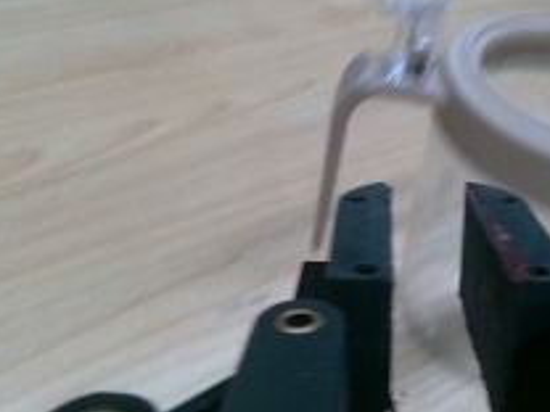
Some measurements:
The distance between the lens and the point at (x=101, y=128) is 273 millimeters.
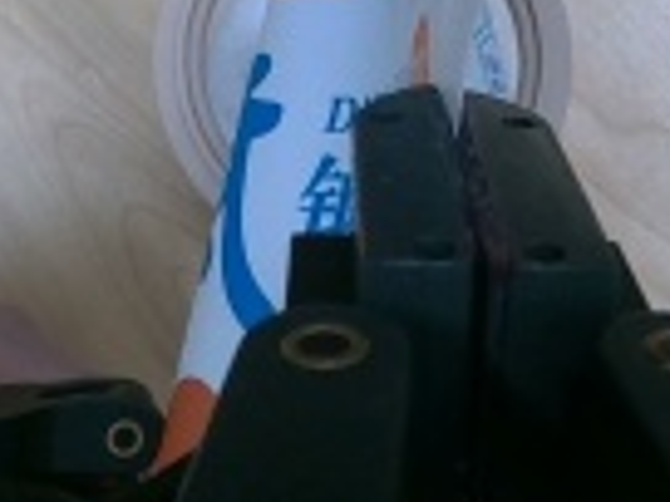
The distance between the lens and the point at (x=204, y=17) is 199 millimeters.
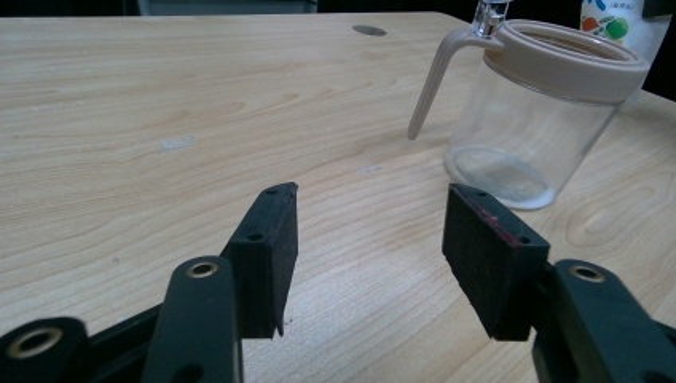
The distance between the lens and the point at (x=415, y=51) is 444 millimeters.
